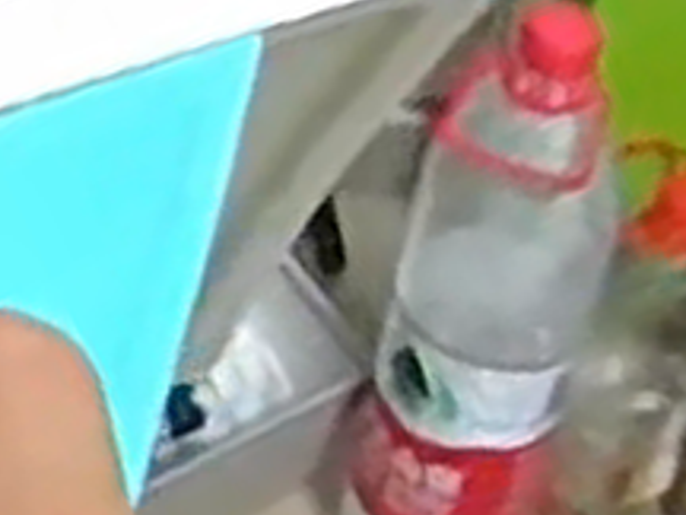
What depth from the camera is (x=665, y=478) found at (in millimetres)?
1072

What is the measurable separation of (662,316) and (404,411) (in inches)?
8.67

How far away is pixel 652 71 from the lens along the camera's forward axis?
118.6 centimetres

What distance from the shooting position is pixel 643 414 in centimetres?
110.1

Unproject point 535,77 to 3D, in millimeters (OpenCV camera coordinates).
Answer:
(74, -69, 921)

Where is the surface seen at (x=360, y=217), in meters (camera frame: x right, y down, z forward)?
(0.009, -0.021, 1.264)

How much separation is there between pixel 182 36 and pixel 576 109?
0.704 meters

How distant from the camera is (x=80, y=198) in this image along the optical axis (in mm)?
219

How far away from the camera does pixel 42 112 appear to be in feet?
0.721

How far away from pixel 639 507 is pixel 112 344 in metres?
0.853

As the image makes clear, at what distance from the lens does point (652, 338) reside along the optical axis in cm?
119.7

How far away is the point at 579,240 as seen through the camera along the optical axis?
3.237 feet

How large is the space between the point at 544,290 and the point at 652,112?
223 millimetres

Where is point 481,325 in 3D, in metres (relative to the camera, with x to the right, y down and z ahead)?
(0.058, 0.028, 1.009)

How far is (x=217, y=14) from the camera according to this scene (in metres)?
0.224

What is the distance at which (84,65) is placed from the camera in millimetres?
221
